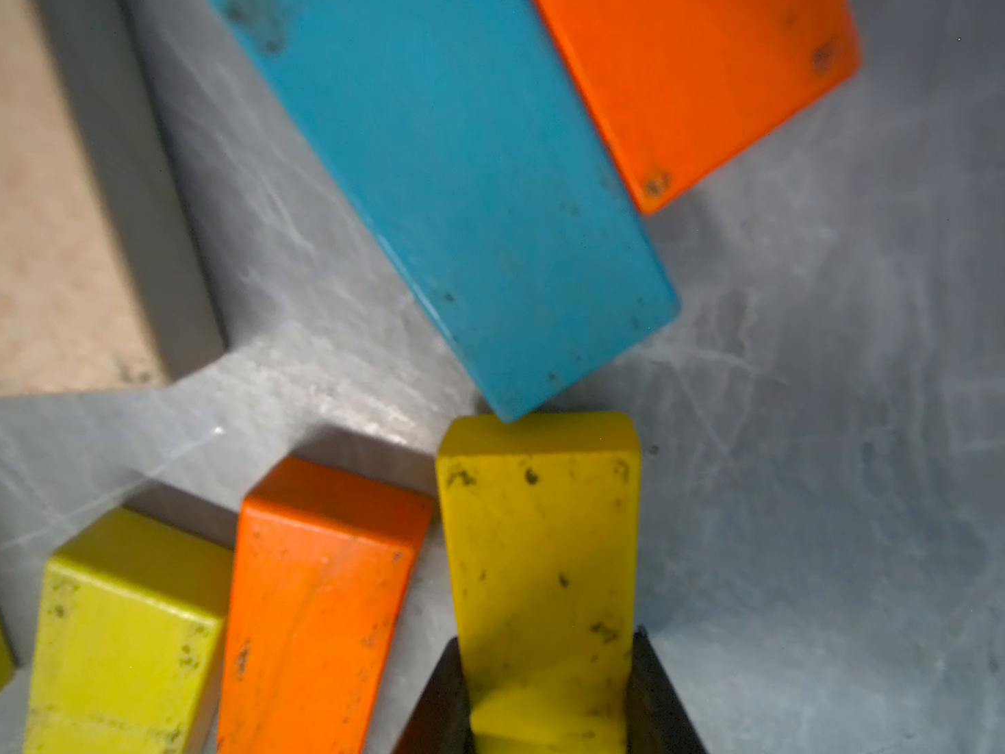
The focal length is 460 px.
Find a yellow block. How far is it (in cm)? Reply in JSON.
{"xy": [541, 479], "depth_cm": 6.8}
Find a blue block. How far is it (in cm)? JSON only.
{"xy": [427, 93], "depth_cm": 5.4}
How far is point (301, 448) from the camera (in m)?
0.09
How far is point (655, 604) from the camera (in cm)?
10.1
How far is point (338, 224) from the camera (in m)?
0.07
